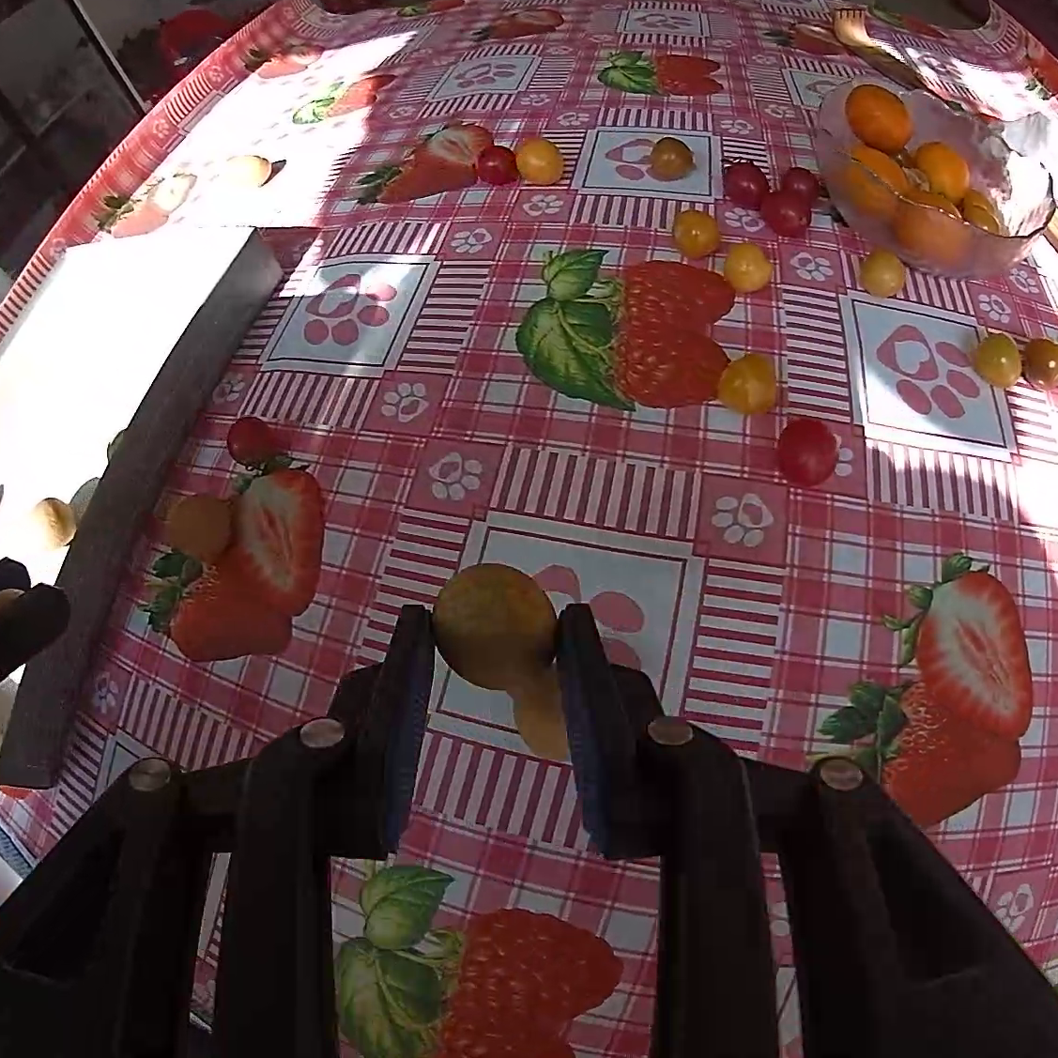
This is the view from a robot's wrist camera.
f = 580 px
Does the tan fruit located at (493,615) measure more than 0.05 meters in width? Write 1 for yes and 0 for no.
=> 0
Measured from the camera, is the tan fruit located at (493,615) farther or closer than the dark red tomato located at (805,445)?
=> Closer.
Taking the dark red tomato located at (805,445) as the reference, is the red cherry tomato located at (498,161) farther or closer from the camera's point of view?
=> Farther.
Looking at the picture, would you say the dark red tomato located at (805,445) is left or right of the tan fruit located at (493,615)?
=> Right.
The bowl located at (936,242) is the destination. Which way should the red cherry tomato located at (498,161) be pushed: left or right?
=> Right.
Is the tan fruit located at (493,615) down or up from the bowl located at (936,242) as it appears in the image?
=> Down.
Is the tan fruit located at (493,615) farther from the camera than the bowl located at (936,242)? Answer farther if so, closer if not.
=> Closer.
